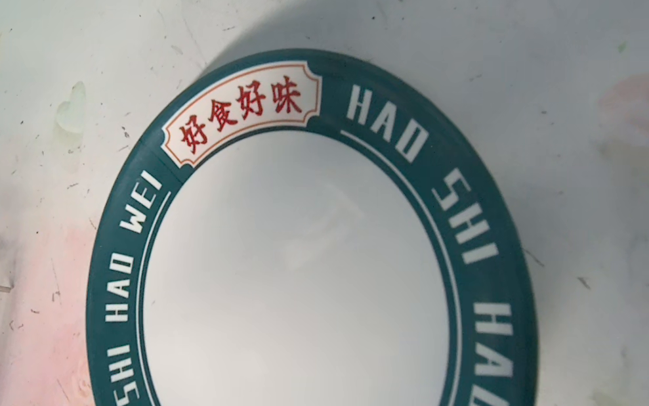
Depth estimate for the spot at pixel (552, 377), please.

That's 15.2 centimetres.

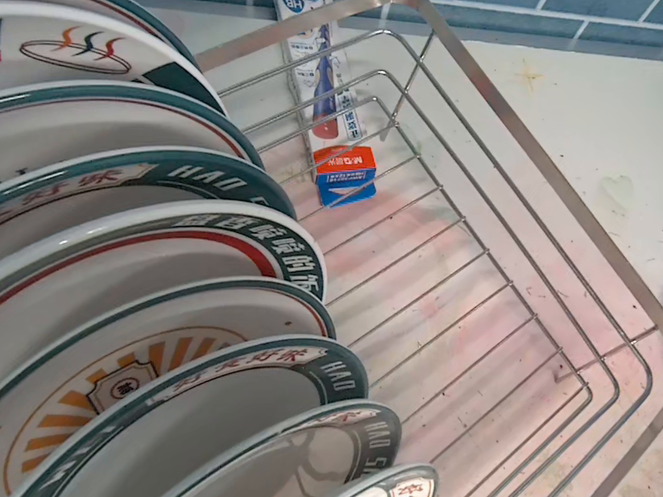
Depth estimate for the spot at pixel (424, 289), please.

That's 41.5 centimetres.

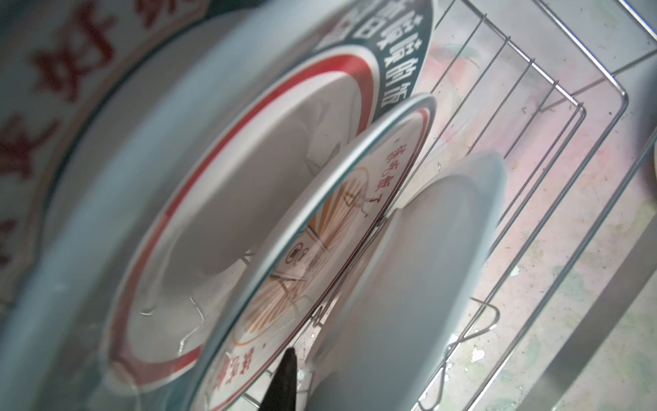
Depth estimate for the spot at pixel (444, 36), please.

That's 23.3 centimetres.

